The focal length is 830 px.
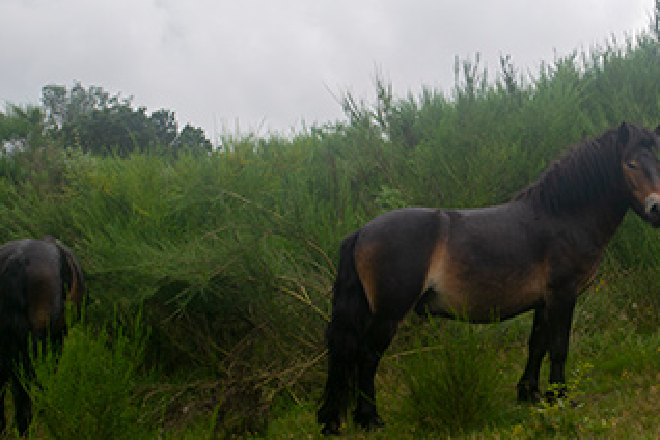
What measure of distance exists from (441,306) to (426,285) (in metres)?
0.21

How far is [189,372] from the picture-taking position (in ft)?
30.3

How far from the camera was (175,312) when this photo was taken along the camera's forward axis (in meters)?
9.28

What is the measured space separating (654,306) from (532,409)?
10.7ft

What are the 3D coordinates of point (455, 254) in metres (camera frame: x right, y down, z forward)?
(0.95, 0.26, 6.19)

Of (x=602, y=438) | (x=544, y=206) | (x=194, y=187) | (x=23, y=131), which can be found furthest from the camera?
(x=23, y=131)

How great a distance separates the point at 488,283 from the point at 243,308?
3.45 metres

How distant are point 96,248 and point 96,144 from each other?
26155 millimetres

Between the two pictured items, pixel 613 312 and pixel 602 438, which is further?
pixel 613 312

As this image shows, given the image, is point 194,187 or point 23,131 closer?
point 194,187

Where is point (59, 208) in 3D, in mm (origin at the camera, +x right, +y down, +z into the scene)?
(-3927, -175, 12547)

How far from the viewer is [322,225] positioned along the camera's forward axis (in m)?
8.89

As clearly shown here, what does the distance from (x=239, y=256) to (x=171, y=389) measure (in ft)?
4.79

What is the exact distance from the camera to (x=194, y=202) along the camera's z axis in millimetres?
10079

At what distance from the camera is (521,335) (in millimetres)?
8764

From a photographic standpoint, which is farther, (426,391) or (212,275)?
(212,275)

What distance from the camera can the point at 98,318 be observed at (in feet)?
32.2

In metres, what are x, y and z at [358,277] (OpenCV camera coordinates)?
(0.22, 0.43, 6.30)

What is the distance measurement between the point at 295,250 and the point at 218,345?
4.32 feet

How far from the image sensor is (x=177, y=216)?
406 inches

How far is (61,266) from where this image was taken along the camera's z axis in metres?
7.48

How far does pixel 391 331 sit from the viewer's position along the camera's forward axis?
20.5ft

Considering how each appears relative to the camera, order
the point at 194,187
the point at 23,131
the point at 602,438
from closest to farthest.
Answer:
the point at 602,438, the point at 194,187, the point at 23,131
